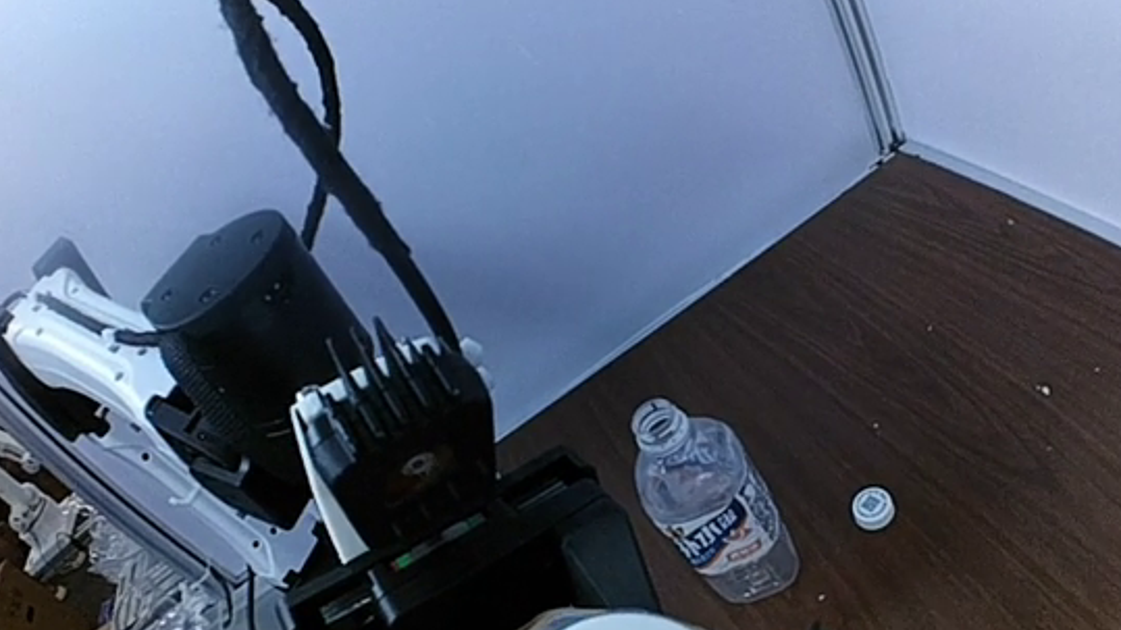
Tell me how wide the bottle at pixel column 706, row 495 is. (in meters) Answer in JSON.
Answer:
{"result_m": 0.067}
